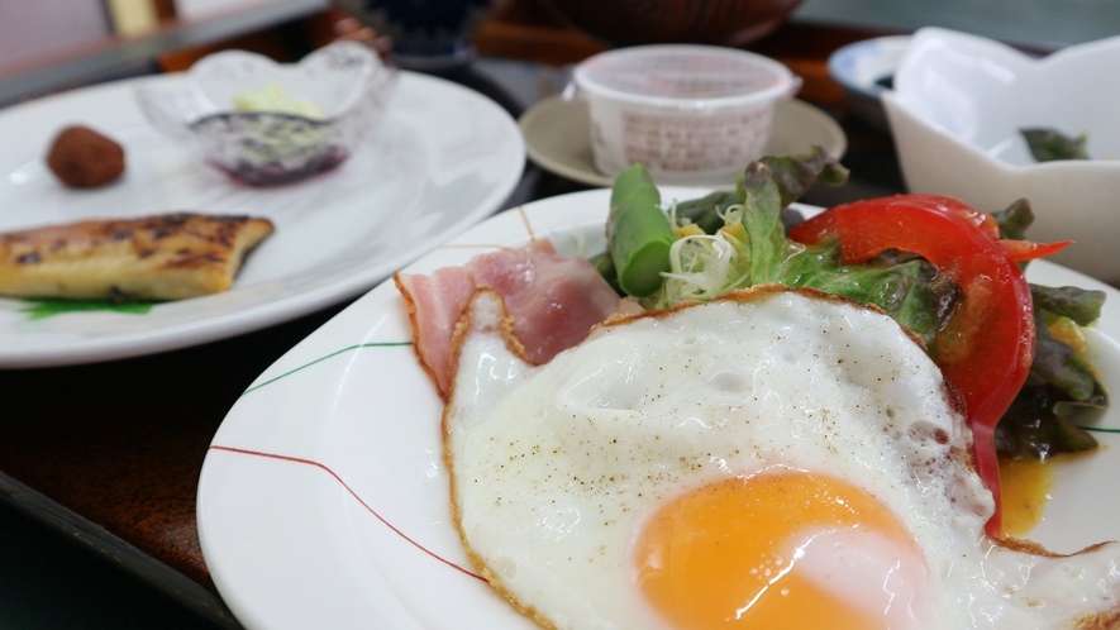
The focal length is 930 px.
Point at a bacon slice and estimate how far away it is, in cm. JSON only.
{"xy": [525, 294], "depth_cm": 22.6}
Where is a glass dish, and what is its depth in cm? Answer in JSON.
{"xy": [275, 110], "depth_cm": 35.0}
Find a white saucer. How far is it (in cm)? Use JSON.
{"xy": [573, 137], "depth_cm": 36.8}
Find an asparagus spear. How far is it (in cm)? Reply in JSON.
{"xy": [638, 233], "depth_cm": 22.1}
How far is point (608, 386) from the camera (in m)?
0.193
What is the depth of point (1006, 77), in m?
0.334
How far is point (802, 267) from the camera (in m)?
0.213
